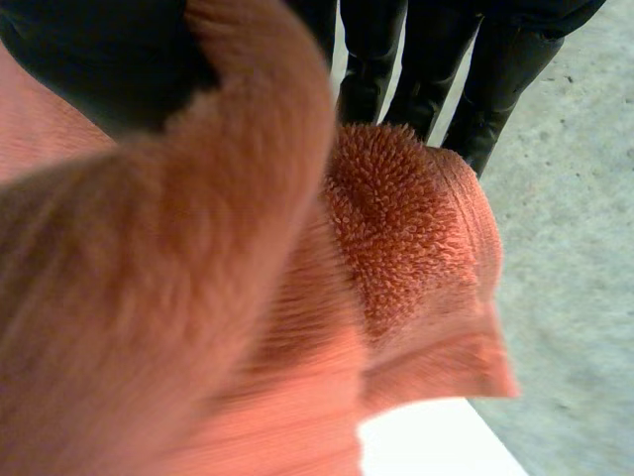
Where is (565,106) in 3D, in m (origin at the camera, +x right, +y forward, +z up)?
(0.350, 0.537, 0.178)

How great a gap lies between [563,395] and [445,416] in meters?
0.176

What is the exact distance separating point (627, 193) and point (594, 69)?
0.562ft

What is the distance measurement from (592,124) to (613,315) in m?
0.259

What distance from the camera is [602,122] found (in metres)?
0.516

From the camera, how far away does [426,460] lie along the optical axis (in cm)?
44.2

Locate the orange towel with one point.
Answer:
[395, 227]

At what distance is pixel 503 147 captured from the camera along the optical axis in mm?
579

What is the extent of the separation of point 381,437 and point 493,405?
0.912ft

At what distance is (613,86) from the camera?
50.8cm

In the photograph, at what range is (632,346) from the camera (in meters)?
0.510

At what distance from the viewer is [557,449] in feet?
1.833

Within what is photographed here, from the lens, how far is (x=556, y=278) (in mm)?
552

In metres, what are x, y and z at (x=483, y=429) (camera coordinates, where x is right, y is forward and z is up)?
(0.259, 0.587, -0.296)

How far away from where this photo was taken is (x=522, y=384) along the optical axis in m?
0.579
